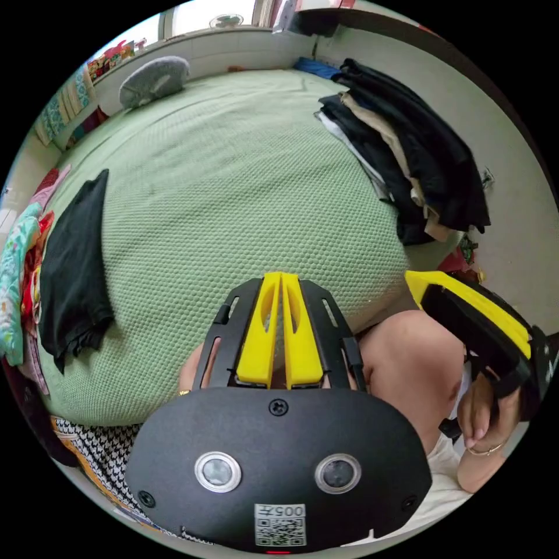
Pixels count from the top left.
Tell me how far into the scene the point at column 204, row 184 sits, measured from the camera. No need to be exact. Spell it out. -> twenty-one centimetres
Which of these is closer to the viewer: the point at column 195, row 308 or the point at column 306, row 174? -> the point at column 195, row 308
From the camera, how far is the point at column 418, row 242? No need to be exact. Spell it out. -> twenty-one centimetres
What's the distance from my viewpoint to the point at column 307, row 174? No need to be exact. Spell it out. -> twenty-four centimetres
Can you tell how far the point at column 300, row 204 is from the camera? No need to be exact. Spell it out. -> twenty-two centimetres
